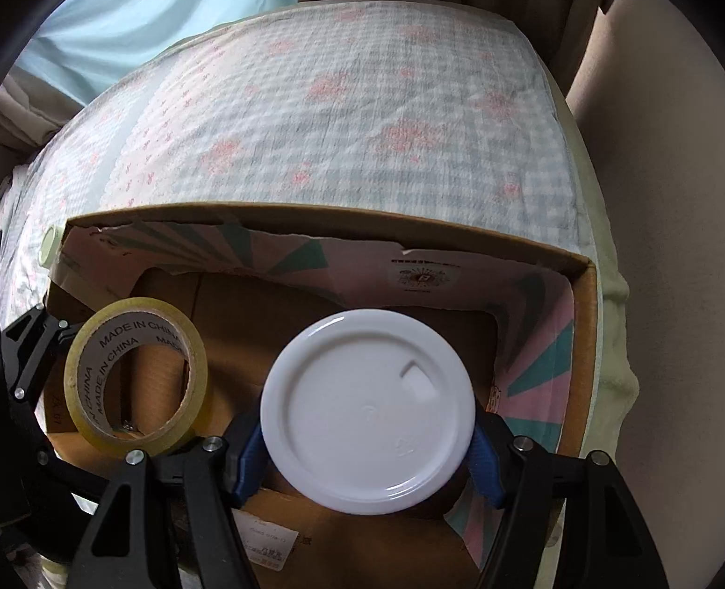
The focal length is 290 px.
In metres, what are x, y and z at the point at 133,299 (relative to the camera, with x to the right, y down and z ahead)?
(-0.143, 0.001, 0.138)

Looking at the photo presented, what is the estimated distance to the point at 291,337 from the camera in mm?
182

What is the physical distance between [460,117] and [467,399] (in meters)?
0.237

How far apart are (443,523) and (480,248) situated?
0.160 metres

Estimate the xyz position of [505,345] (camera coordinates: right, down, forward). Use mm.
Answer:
(80, 28, 144)

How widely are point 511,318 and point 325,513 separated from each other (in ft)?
0.518

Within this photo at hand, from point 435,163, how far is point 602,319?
0.177 metres

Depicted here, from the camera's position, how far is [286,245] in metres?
0.107

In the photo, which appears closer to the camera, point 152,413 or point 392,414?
point 392,414

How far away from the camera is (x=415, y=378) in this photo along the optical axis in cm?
8.5

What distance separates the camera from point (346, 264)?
113mm

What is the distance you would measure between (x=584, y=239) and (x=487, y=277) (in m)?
0.149

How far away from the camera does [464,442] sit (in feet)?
0.257

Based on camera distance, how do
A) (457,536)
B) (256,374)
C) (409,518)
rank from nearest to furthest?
(457,536) < (409,518) < (256,374)

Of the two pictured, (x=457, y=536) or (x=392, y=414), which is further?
(x=457, y=536)

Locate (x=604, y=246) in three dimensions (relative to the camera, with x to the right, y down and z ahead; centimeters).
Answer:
(21.7, -4.8, 18.8)

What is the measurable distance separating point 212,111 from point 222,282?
0.223m

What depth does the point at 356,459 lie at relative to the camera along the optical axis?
0.078m

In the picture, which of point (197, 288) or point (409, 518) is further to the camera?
point (197, 288)

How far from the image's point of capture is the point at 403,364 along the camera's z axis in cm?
8.6

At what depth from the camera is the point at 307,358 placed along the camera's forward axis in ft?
0.282

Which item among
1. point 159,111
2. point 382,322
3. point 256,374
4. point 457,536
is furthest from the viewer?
point 159,111

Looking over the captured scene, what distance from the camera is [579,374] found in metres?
0.071
